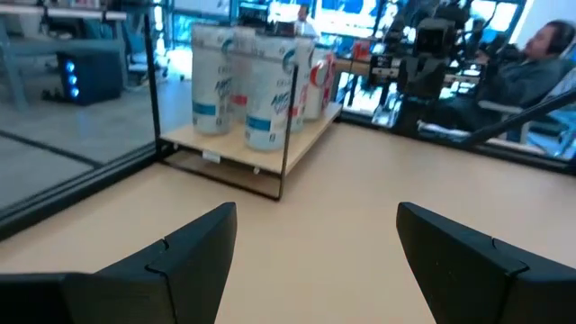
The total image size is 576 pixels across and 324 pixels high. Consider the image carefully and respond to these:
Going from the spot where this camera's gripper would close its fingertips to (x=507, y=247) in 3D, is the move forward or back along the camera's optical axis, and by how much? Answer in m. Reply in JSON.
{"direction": "back", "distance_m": 0.041}

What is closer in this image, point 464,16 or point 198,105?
point 198,105

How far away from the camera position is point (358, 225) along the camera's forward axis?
0.409 metres

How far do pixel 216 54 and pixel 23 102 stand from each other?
2.813 metres

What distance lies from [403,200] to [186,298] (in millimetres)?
465

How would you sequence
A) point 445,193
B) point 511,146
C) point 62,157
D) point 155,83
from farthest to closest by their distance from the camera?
point 62,157 > point 511,146 > point 445,193 > point 155,83

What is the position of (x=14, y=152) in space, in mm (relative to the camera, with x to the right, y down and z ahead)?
(-1519, -68, 1590)

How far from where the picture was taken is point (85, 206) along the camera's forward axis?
0.369m

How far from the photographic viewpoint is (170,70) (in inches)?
143.94

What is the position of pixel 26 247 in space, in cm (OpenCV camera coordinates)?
(-26.8, 8.4, 29.3)

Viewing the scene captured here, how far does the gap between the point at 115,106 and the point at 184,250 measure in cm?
296.1

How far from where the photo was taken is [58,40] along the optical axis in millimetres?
2543

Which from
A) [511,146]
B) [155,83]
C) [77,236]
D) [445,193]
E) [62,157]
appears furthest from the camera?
[62,157]

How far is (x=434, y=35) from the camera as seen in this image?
588 millimetres

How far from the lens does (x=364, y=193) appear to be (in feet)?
1.606

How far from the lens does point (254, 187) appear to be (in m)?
0.455

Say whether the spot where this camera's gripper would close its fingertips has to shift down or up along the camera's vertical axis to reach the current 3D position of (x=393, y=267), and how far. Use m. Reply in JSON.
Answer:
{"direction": "down", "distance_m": 0.103}

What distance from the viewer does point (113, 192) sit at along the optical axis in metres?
0.406

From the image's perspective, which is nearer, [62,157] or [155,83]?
[155,83]

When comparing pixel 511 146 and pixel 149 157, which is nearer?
pixel 149 157

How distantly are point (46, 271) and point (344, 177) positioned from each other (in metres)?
0.427

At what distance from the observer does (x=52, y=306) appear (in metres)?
0.036

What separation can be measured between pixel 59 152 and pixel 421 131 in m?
1.899

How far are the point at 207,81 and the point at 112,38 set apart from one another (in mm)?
3208

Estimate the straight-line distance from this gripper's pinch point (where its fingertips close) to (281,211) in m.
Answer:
0.308

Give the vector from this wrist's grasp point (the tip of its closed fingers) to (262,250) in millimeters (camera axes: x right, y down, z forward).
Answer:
(-43, 81, 232)

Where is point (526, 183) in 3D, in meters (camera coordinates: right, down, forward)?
(0.493, 0.038, 0.604)
